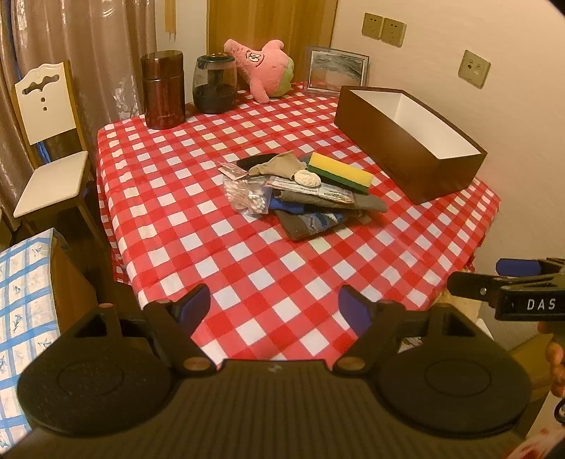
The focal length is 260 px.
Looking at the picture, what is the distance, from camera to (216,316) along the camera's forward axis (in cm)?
30.5

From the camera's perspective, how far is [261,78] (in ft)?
2.243

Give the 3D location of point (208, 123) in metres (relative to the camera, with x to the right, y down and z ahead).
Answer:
(-0.171, -0.262, 0.633)

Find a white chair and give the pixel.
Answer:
(52, 122)

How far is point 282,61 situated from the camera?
67.7 cm

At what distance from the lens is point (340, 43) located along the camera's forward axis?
2.660 feet

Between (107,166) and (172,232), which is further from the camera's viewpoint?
(107,166)

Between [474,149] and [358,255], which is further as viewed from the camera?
[474,149]

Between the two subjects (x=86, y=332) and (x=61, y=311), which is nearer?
(x=86, y=332)

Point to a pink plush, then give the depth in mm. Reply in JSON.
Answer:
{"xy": [262, 65], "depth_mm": 663}

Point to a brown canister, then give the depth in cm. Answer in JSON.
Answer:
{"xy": [163, 89], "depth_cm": 53.2}

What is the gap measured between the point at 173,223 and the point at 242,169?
0.504ft

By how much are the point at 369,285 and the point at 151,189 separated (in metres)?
0.406

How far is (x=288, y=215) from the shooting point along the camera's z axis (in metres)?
0.404

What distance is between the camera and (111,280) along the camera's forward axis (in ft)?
3.512

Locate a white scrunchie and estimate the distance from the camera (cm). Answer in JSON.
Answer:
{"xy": [308, 177], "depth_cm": 39.8}

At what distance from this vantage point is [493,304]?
124mm

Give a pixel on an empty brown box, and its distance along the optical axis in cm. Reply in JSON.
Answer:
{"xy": [406, 155], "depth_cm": 47.1}

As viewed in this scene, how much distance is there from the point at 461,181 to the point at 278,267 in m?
0.485

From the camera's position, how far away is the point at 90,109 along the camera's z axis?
3.626 ft

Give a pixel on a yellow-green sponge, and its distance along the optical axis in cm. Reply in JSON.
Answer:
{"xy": [340, 173], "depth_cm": 41.9}

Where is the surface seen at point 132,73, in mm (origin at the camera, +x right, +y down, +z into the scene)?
(-796, -848, 1145)

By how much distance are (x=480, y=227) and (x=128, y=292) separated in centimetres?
130.6
